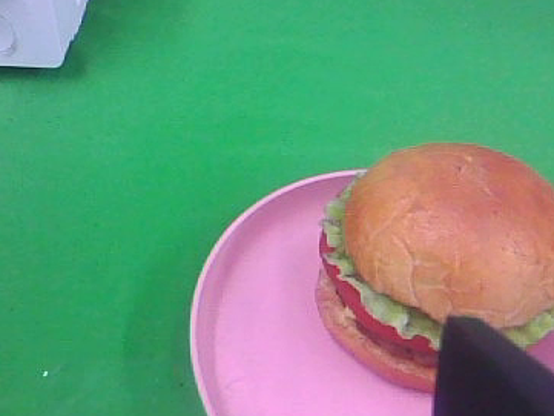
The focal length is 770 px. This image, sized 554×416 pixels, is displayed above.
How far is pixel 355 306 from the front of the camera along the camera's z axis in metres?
0.387

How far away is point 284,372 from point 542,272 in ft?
0.450

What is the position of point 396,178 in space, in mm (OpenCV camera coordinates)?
(58, -14, 376)

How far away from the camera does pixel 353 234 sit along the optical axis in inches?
14.88

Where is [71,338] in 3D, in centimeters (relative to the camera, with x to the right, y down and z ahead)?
(-11.2, 7.1, 41.5)

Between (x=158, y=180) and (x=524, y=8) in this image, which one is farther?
(x=524, y=8)

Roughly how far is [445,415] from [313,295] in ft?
1.032

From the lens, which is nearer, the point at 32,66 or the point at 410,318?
the point at 410,318

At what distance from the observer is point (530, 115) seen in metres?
0.539

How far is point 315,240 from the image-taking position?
0.460m

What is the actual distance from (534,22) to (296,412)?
36.9 cm

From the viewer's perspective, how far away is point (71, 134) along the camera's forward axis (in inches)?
19.83

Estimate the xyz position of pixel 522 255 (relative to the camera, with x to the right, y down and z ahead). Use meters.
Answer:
(0.110, 0.021, 0.360)

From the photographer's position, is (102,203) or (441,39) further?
(441,39)

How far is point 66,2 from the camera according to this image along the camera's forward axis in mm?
498

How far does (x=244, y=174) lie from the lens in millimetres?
491

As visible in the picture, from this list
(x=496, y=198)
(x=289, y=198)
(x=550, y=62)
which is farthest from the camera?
(x=550, y=62)

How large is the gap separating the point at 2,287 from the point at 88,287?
0.049 m

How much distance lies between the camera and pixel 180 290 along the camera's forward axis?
1.435 ft

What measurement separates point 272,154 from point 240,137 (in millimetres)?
26

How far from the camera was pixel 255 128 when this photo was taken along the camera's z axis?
517 millimetres

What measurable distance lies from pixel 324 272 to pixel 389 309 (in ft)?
0.185

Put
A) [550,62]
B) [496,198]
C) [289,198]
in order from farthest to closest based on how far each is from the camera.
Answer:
[550,62]
[289,198]
[496,198]
